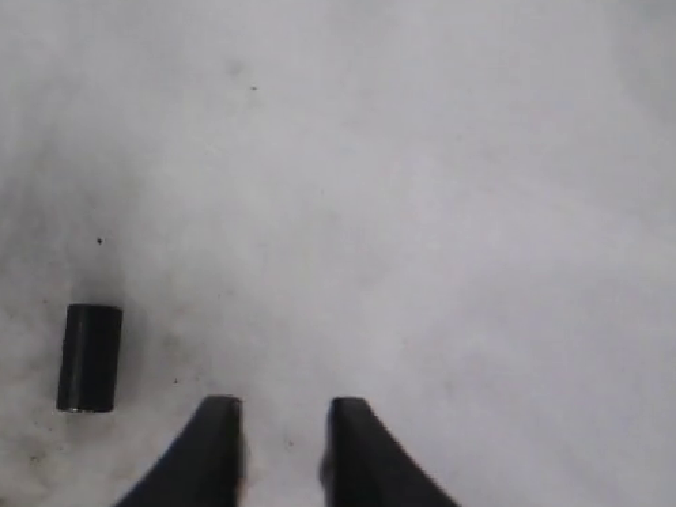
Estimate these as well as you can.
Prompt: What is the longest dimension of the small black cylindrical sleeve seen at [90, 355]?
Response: I'd put the small black cylindrical sleeve seen at [90, 355] at 34 millimetres.

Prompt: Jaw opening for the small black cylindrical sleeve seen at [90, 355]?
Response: That'd be about 19 millimetres.

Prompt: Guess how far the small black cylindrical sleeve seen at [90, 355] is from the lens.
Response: Approximately 212 millimetres.

